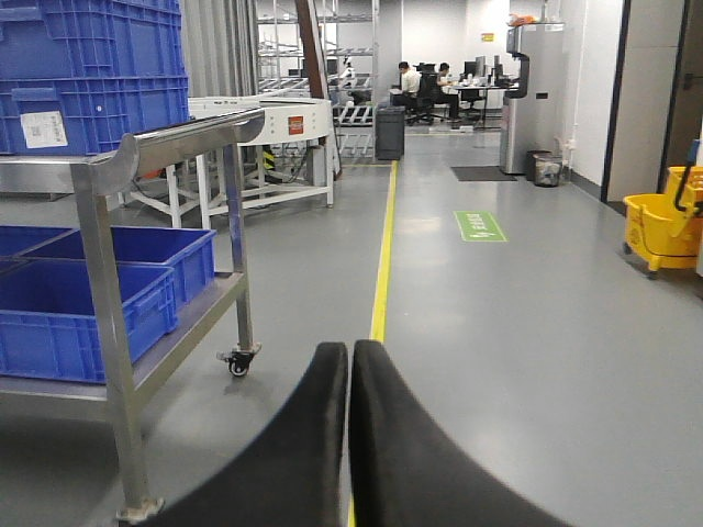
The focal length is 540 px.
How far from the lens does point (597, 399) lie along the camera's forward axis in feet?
5.856

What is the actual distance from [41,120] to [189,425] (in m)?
0.974

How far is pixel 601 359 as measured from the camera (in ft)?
6.635

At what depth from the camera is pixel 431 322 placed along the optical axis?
7.757ft

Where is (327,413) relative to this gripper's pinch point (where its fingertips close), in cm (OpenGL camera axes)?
(-0.4, 0.4, 3.5)

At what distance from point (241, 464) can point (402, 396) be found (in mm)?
31

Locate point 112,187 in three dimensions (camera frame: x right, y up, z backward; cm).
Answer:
(-43.0, 10.6, -98.8)

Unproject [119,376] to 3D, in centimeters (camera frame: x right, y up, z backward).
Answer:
(-46.7, -26.4, -110.4)

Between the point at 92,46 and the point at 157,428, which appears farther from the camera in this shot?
the point at 157,428

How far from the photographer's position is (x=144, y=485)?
121.0cm

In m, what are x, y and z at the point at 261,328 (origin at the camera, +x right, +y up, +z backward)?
(-0.376, -0.353, -2.302)

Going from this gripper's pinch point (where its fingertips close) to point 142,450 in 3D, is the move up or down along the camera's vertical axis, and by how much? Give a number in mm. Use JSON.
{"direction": "down", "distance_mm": 420}

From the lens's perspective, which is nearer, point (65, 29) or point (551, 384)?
point (65, 29)

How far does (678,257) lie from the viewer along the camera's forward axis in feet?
8.929

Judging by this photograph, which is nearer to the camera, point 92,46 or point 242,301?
point 92,46

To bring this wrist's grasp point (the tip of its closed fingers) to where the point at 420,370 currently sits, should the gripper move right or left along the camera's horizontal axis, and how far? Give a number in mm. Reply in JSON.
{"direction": "right", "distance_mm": 252}

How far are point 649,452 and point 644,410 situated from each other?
0.220 metres

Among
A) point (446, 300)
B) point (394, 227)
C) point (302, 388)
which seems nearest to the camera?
point (302, 388)

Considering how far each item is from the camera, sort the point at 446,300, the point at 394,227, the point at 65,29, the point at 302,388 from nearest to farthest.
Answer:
1. the point at 302,388
2. the point at 65,29
3. the point at 446,300
4. the point at 394,227

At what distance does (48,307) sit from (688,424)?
190.0cm

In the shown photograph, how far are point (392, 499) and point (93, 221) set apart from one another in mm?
1063

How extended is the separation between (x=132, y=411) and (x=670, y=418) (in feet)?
5.048

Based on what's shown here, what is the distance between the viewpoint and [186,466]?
1487 millimetres

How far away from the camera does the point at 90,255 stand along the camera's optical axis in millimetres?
1024

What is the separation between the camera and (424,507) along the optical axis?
6.1cm

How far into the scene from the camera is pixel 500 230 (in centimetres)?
369.9

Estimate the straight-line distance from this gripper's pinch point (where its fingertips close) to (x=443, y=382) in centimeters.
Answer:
185.9
